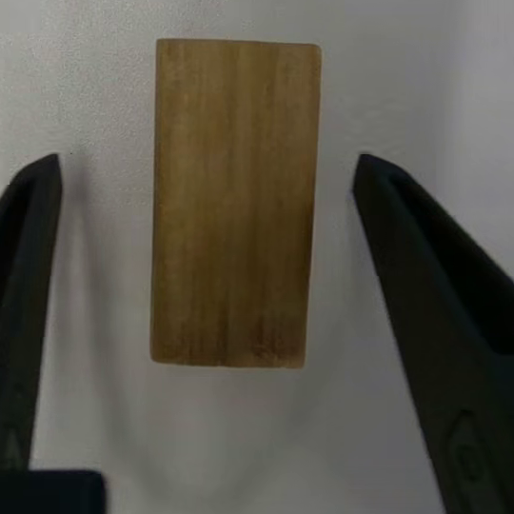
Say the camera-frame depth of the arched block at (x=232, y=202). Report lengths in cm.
10.6 cm
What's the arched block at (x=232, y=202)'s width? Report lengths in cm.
2.8 cm
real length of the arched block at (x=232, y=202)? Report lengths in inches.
2.2 in
